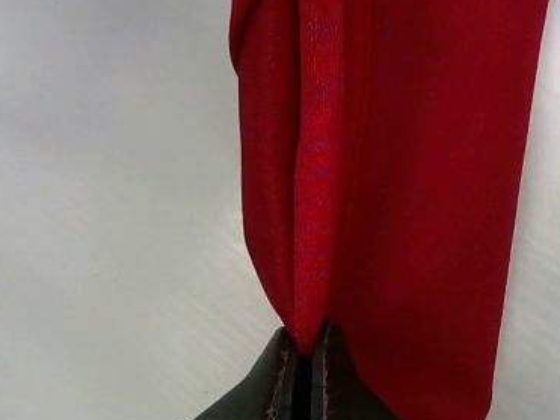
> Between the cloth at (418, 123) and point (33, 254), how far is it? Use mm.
148 mm
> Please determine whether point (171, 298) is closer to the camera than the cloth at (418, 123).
no
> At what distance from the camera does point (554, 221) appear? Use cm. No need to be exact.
16 cm
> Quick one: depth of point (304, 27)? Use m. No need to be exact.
0.13 m
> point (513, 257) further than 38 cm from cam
no
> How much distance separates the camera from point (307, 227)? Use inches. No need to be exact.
5 in
